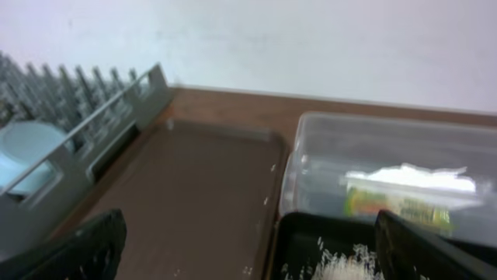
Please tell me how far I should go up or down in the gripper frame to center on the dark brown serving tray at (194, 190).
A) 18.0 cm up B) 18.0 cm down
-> B
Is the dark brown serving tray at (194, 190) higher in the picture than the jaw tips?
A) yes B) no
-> A
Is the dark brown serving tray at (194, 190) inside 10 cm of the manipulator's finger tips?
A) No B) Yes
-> A
